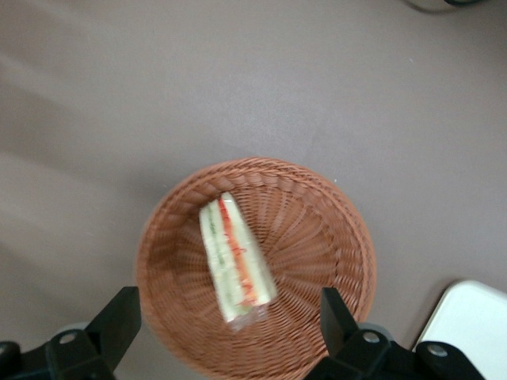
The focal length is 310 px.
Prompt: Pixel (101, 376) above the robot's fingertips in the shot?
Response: no

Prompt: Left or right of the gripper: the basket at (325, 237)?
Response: right

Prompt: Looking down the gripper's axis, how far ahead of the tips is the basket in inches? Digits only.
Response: 9.5

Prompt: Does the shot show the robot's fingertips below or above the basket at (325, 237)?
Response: below

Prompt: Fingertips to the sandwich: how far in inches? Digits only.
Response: 6.4

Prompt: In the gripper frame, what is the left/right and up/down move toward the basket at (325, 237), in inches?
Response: right 4.2, then down 1.8

